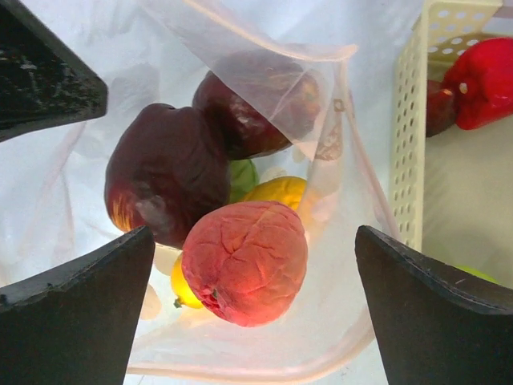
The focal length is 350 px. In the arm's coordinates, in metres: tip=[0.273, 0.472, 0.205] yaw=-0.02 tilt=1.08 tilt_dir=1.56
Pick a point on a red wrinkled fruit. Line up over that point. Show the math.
Red wrinkled fruit: at (245, 260)
Going straight down, the gripper lands at: (254, 235)
Offset right in the picture ≈ -0.004 m
Offset up in the picture ≈ -0.011 m
Picture right, in the arm's axes = (cos(yaw), sin(yaw)) = (cos(-0.02), sin(-0.02)) = (1.000, -0.020)
Picture up, in the arm's axes = (-sin(yaw), cos(yaw)) = (0.020, 1.000)
Move = offset right * picture right + offset up * picture up = -0.004 * (1.000, -0.020) + (-0.011) * (0.020, 1.000) = (-0.004, -0.011) m
Goal = tip + move = (0.273, 0.472) + (-0.004, -0.011) = (0.269, 0.461) m
Distance to move = sqrt((-0.004)^2 + (-0.011)^2) = 0.012 m
Lined up already (within 0.02 m)? 0.012 < 0.02, so yes
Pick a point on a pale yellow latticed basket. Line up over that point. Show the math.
Pale yellow latticed basket: at (409, 160)
Going straight down, the gripper lands at: (254, 235)
Offset right in the picture ≈ 0.126 m
Offset up in the picture ≈ 0.072 m
Picture right, in the arm's axes = (cos(yaw), sin(yaw)) = (cos(-0.02), sin(-0.02)) = (1.000, -0.020)
Picture up, in the arm's axes = (-sin(yaw), cos(yaw)) = (0.020, 1.000)
Move = offset right * picture right + offset up * picture up = 0.126 * (1.000, -0.020) + 0.072 * (0.020, 1.000) = (0.127, 0.069) m
Goal = tip + move = (0.273, 0.472) + (0.127, 0.069) = (0.400, 0.541) m
Distance to move = sqrt(0.127^2 + 0.069^2) = 0.145 m
Lined up already (within 0.02 m)? 0.145 >= 0.02, so no
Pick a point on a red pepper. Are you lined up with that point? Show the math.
Red pepper: at (498, 77)
Going straight down, the gripper lands at: (254, 235)
Offset right in the picture ≈ 0.199 m
Offset up in the picture ≈ 0.138 m
Picture right, in the arm's axes = (cos(yaw), sin(yaw)) = (cos(-0.02), sin(-0.02)) = (1.000, -0.020)
Picture up, in the arm's axes = (-sin(yaw), cos(yaw)) = (0.020, 1.000)
Move = offset right * picture right + offset up * picture up = 0.199 * (1.000, -0.020) + 0.138 * (0.020, 1.000) = (0.202, 0.134) m
Goal = tip + move = (0.273, 0.472) + (0.202, 0.134) = (0.475, 0.606) m
Distance to move = sqrt(0.202^2 + 0.134^2) = 0.242 m
Lined up (within 0.02 m)? 0.242 >= 0.02, so no
